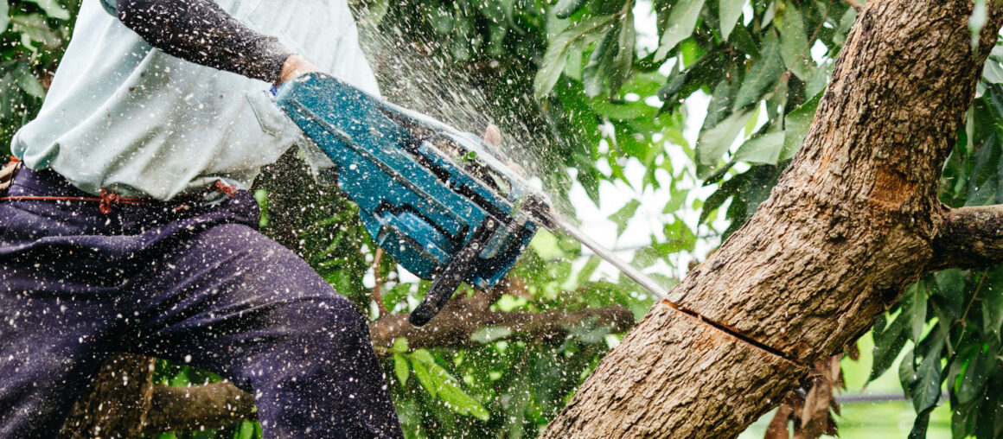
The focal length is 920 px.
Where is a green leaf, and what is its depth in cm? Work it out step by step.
Position in the image: (611, 60)
Endpoints: (593, 96), (632, 13)
Apparent span = sqrt((632 - 593)**2 + (96 - 13)**2) = 92 px
True span ~ 15.0 cm
Distance from the camera = focal length * true span / apparent span = 920 * 15.0 / 92 = 150.0 cm
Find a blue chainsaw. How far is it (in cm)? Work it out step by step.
Position in the image: (426, 190)
Endpoints: (282, 88), (664, 295)
Apparent span = sqrt((664 - 282)**2 + (295 - 88)**2) = 434 px
True span ~ 61.7 cm
Distance from the camera = focal length * true span / apparent span = 920 * 61.7 / 434 = 130.8 cm
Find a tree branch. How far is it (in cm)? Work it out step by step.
Position in the image: (480, 318)
Endpoints: (369, 332), (632, 315)
Apparent span = sqrt((632 - 369)**2 + (332 - 315)**2) = 264 px
True span ~ 50.1 cm
Distance from the camera = focal length * true span / apparent span = 920 * 50.1 / 264 = 174.6 cm
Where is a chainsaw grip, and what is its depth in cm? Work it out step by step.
Position in the image: (452, 275)
Endpoints: (414, 325), (494, 219)
Apparent span = sqrt((494 - 414)**2 + (325 - 219)**2) = 133 px
True span ~ 18.6 cm
Distance from the camera = focal length * true span / apparent span = 920 * 18.6 / 133 = 128.7 cm
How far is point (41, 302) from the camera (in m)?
1.236
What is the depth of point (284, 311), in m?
1.196
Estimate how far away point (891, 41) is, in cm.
99.9
